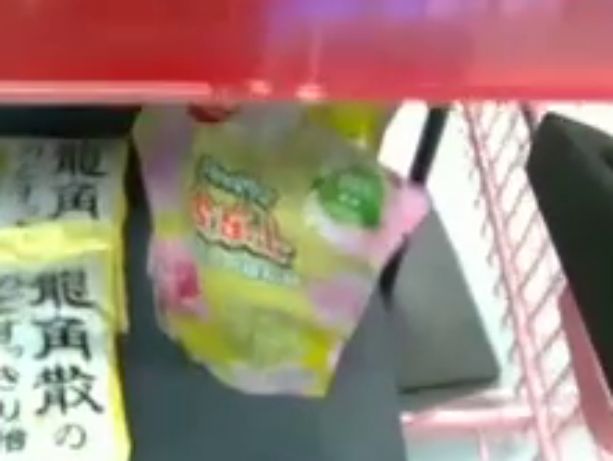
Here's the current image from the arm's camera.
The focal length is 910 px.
camera to the point at (9, 420) distance pls
Measure in inches.
Answer: 23.0 inches
Can you measure the point at (9, 420) to the point at (370, 18), in inches?
Answer: 17.4 inches
Tell me how far into the scene the point at (545, 79) sits, measured from the camera. Measure in inches.
Answer: 10.3 inches
